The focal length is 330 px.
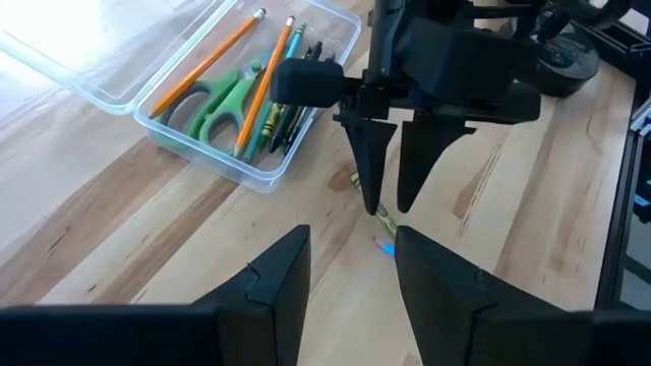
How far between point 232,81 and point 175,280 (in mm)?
183

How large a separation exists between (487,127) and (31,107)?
430 millimetres

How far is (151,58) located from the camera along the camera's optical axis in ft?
1.01

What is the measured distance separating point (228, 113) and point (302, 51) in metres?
0.12

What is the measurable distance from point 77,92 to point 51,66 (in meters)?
0.04

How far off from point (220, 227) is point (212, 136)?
0.08 m

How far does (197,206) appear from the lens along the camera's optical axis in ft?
0.85

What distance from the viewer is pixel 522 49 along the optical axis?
0.541ft

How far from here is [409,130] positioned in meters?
0.25

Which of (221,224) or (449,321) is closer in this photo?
(449,321)

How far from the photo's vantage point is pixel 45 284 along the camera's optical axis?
0.711 feet

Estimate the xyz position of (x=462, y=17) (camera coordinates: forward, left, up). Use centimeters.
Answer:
(20.3, -8.3, 10.5)

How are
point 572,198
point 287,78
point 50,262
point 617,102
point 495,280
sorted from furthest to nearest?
point 617,102 → point 572,198 → point 50,262 → point 287,78 → point 495,280

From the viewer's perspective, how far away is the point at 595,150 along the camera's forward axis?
0.39 m

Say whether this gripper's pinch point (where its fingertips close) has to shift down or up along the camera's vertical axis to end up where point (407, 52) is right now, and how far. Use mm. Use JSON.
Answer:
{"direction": "up", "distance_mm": 99}

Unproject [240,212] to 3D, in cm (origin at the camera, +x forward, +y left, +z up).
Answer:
(26.5, 7.0, -2.2)

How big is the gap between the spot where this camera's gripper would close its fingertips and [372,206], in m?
0.14

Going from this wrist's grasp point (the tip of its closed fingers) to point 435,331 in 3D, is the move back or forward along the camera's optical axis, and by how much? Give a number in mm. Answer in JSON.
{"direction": "back", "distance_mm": 33}

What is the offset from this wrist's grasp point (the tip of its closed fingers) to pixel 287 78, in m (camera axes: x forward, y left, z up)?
(0.083, 0.034, 0.082)

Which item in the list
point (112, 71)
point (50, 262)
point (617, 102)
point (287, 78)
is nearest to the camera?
point (287, 78)

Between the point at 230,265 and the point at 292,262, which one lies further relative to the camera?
the point at 230,265

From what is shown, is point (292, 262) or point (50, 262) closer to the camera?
point (292, 262)

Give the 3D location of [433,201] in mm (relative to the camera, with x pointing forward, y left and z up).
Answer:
(308, -99, -15)

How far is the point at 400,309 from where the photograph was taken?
260 mm

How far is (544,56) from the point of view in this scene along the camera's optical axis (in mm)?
393

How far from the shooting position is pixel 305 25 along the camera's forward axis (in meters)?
0.37

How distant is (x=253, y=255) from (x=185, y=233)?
0.05 metres
